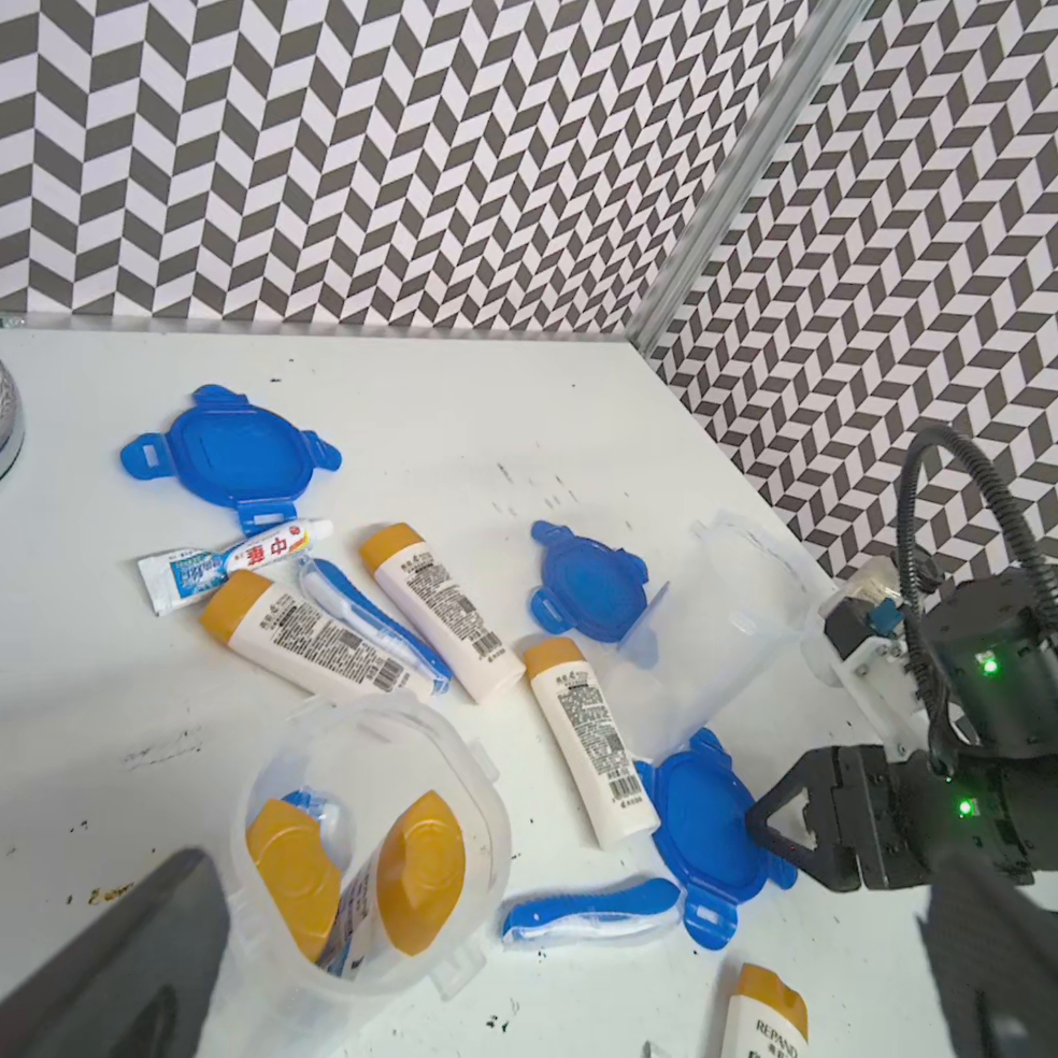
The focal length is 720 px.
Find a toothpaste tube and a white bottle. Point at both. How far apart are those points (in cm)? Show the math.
Toothpaste tube: at (188, 571), depth: about 38.3 cm
White bottle: at (560, 674), depth: about 44.0 cm
Offset in the image plane: about 21.0 cm
Depth offset = 44.0 - 38.3 = 5.7 cm
Distance = sqrt(offset in the image plane^2 + depth offset^2) = sqrt(21.0^2 + 5.7^2) = 21.8 cm
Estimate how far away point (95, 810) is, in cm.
30.1
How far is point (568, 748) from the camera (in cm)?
41.8
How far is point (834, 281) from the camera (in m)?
0.753
